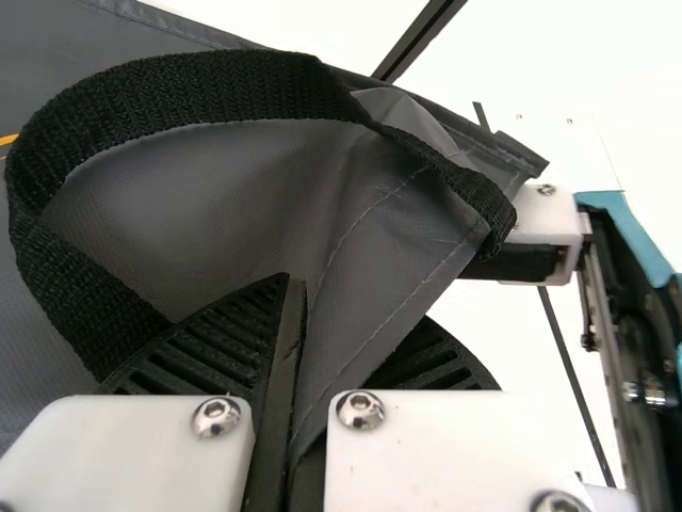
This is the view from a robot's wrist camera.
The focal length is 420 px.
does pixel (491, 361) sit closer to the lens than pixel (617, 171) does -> Yep
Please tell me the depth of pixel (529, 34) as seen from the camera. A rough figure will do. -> That's 19 inches.
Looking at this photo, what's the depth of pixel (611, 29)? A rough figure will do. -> Roughly 20 inches from the viewpoint.
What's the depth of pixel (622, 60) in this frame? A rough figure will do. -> 23 inches or so.
